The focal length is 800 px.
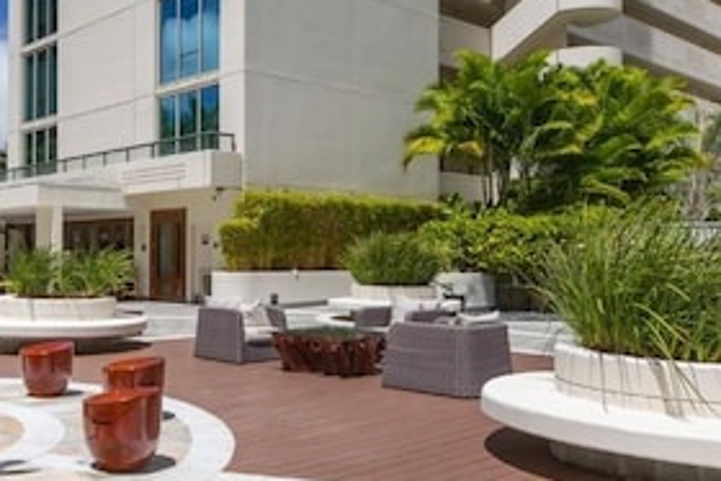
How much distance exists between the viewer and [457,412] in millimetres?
8372

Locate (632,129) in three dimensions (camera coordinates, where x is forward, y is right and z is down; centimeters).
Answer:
(2693, 789, -335)

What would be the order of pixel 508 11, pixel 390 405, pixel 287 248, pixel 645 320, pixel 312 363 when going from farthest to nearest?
pixel 508 11 > pixel 287 248 > pixel 312 363 > pixel 390 405 > pixel 645 320

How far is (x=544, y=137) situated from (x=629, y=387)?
19.7 metres

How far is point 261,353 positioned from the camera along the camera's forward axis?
468 inches

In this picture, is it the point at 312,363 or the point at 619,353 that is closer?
the point at 619,353

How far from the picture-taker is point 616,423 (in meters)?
5.66

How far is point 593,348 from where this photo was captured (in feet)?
21.1

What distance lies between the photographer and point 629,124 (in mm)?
26790

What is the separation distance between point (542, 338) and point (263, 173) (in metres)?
11.4

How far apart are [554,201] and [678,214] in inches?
763

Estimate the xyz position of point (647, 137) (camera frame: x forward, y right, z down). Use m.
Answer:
(27.33, 8.44, -3.14)

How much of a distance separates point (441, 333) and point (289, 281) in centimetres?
1518

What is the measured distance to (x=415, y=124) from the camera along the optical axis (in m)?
29.8

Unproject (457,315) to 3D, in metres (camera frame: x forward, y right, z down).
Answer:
(11.92, 1.26, 1.06)

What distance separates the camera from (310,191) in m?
25.9

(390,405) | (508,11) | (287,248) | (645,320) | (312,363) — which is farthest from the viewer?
(508,11)

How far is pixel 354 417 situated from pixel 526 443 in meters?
1.67

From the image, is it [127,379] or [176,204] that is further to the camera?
[176,204]

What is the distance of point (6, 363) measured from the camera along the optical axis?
1107 centimetres

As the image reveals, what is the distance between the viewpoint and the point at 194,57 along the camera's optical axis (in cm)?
2561

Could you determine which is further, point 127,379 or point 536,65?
point 536,65

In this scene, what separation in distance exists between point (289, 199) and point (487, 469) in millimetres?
18555
